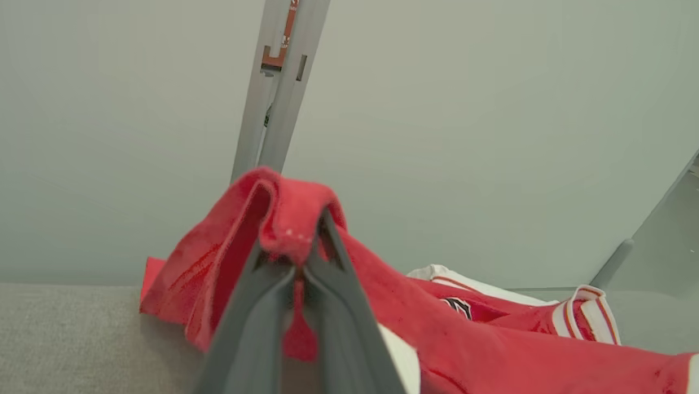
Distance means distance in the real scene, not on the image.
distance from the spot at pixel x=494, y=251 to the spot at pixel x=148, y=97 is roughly 71.5 cm
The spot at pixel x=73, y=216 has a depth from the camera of 49.6 cm.
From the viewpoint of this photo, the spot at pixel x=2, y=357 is 19.6 cm away.
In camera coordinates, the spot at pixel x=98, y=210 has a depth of 50.5 cm.
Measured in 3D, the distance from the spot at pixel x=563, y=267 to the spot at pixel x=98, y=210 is 97.5 cm.
